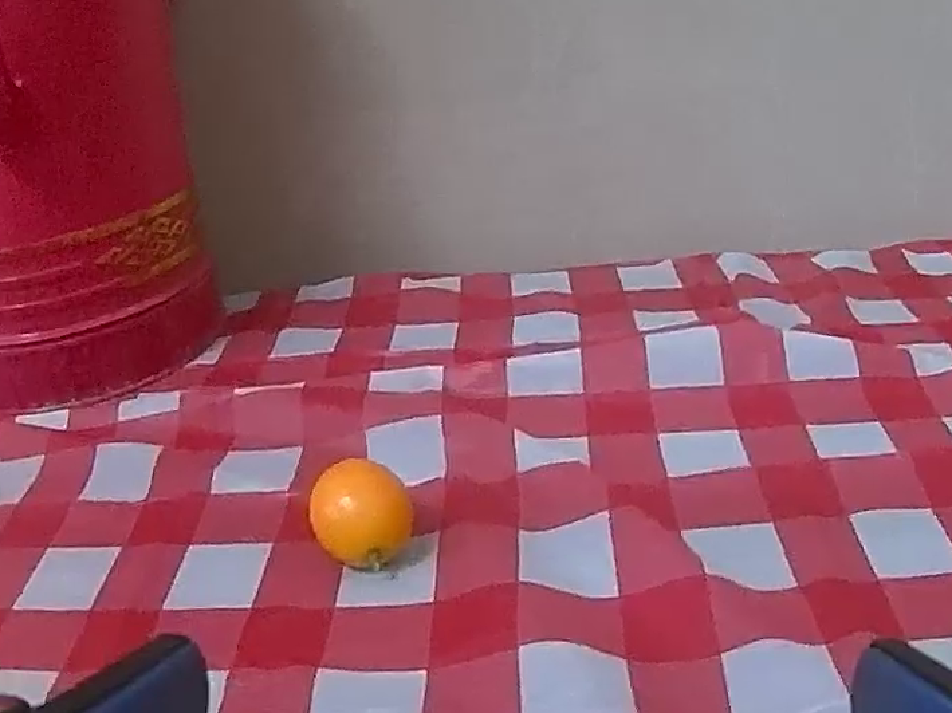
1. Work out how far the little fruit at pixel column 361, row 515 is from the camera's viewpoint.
0.288 m.
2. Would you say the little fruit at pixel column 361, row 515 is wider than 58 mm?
No.
